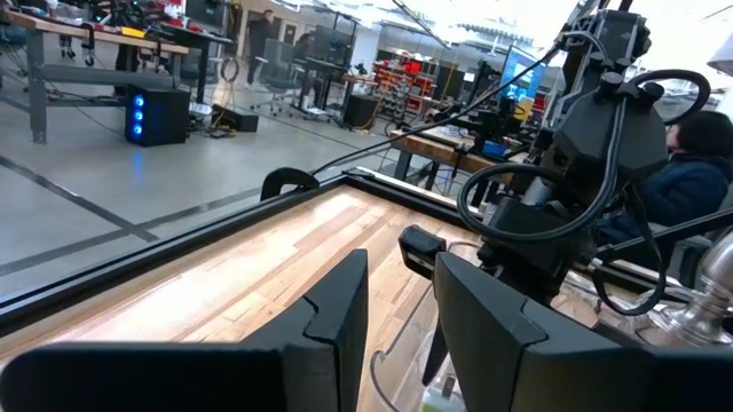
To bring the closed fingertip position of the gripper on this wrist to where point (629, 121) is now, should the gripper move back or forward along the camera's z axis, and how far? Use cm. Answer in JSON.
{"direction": "forward", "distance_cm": 13.9}

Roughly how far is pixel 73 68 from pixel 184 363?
4.13 meters

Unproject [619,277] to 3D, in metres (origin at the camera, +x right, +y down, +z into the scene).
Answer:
(0.505, 0.137, 0.744)

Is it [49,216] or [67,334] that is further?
[49,216]

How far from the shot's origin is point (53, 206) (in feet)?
7.58

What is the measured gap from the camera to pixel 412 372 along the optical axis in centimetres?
35.8

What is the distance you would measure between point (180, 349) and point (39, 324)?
0.38 metres

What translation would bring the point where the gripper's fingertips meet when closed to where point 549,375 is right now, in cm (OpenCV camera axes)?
(1.5, 0.4, -5.9)

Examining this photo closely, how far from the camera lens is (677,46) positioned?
3.73m

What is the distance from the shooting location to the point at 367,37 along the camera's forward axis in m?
4.93

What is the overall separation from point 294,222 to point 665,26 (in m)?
4.82

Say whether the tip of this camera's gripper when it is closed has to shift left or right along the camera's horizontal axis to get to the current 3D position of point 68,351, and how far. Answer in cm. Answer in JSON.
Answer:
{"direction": "left", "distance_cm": 3.8}

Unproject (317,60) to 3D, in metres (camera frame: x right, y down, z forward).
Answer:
(-0.693, -2.010, 4.963)

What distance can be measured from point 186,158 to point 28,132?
4.287 feet

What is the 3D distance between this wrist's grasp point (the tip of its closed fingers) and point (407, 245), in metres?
0.20

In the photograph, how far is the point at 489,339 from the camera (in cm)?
7.0

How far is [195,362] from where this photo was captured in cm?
3.5

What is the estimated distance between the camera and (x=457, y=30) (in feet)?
14.76

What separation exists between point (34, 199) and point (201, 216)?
38.43 inches

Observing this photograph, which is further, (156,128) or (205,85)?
(205,85)

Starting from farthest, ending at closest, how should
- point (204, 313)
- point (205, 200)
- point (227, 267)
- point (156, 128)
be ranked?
1. point (156, 128)
2. point (205, 200)
3. point (227, 267)
4. point (204, 313)

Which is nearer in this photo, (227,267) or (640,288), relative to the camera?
(227,267)

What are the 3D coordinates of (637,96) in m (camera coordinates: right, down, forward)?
(0.185, -0.078, 0.254)

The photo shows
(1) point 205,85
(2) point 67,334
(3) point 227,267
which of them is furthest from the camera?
(1) point 205,85

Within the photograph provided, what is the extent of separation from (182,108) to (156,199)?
4.826 feet

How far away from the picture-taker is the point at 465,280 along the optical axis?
84 millimetres

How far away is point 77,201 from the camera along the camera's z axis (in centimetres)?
244.2
